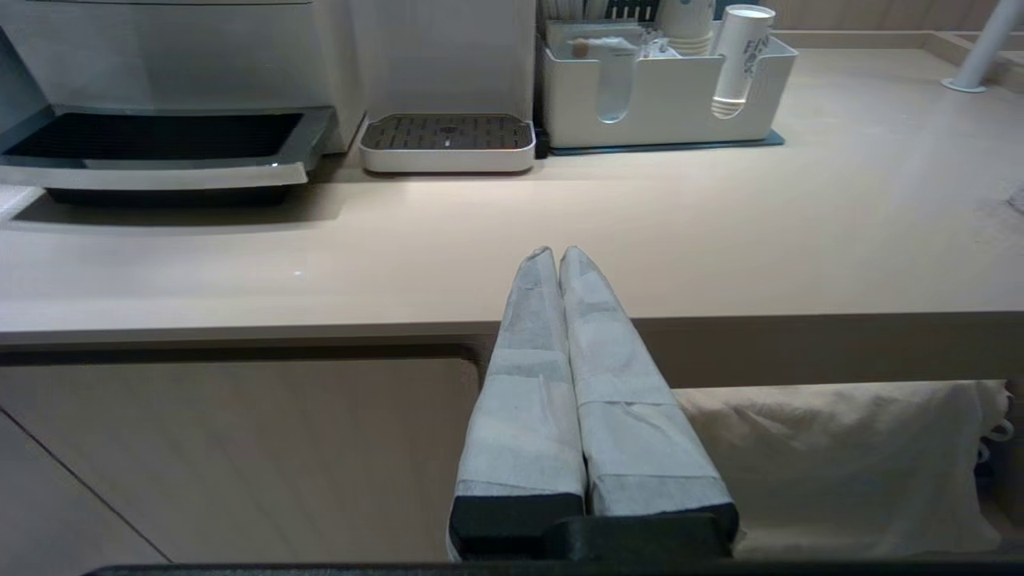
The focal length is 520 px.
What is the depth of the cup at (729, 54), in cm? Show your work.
Physical span ≈ 4.8 cm
Edges: (713, 49), (755, 63)
Span in the image = √((755 - 713)² + (63 - 49)²) = 44 px
Distance = focal length × physical span / span in the image = 520 × 4.8 / 44 = 56.7 cm
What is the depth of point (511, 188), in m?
0.55
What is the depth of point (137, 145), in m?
0.49
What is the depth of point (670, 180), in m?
0.56
